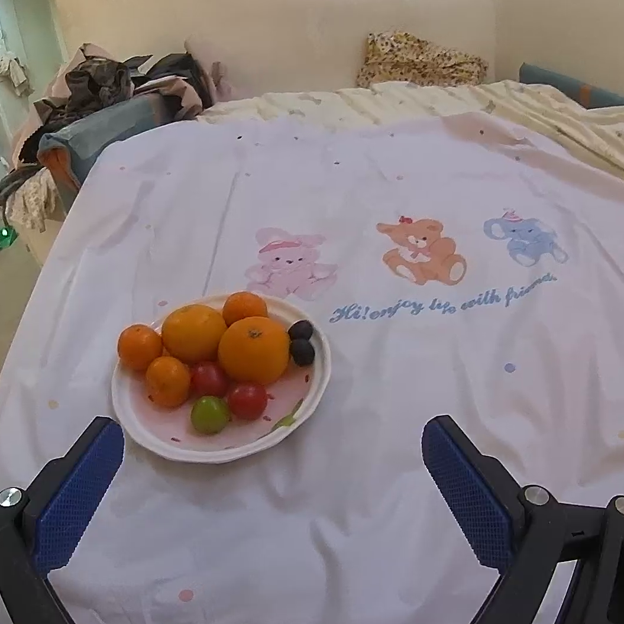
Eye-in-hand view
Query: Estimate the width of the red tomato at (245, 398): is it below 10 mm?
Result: no
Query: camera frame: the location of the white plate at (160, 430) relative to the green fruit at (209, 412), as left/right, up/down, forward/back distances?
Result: 44 mm to the left, 19 mm down and 5 mm forward
